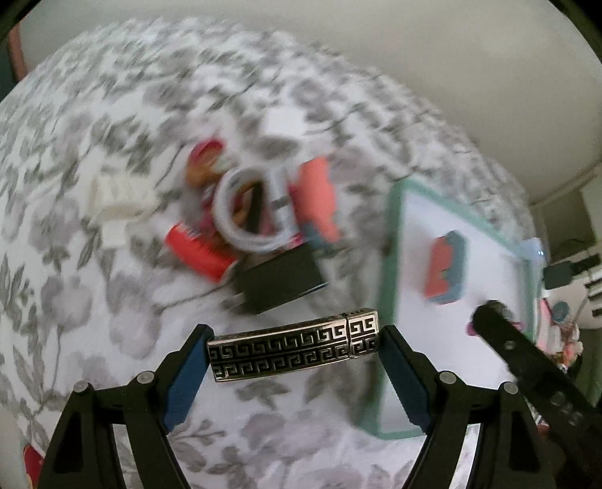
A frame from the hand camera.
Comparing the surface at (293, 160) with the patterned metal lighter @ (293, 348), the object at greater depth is the surface at (293, 160).
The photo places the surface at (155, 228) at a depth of 0.17 metres.
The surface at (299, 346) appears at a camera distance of 0.10 metres.
